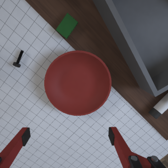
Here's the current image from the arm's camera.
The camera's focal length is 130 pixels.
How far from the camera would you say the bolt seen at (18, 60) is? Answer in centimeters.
Looks like 22.2 cm.
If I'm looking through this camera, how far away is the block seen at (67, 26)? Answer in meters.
0.211 m.
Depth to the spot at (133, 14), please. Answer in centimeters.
About 22.0 cm from the camera.
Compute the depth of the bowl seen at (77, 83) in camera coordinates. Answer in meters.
It's 0.240 m away.
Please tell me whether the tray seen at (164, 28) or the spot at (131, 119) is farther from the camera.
That's the spot at (131, 119).
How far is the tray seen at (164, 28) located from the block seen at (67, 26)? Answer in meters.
0.159 m or so.
